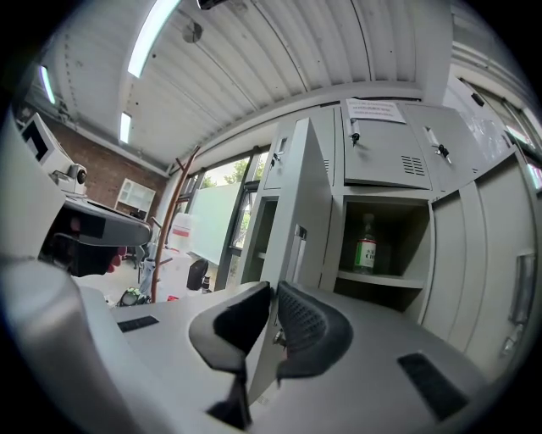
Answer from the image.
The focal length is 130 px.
Ranking the spot at (x=369, y=241) and the spot at (x=168, y=125) by depth, the farther comes out as the spot at (x=168, y=125).
In camera coordinates, the spot at (x=162, y=246) has a depth of sixty-five centimetres.
The image puts the spot at (x=378, y=218) at a depth of forty-one centimetres.
The spot at (x=166, y=188) sits three hundred fifty-five centimetres from the camera.
Seen from the camera, the spot at (x=245, y=152) lies at a depth of two hundred seventeen centimetres.
The spot at (x=331, y=238) is at a depth of thirty-two centimetres.
The estimated distance from the spot at (x=245, y=152) to the spot at (x=378, y=218) is two hundred thirty-one centimetres.
Measured point to point, the spot at (x=162, y=246) and the spot at (x=168, y=125) are two hundred ninety-one centimetres apart.
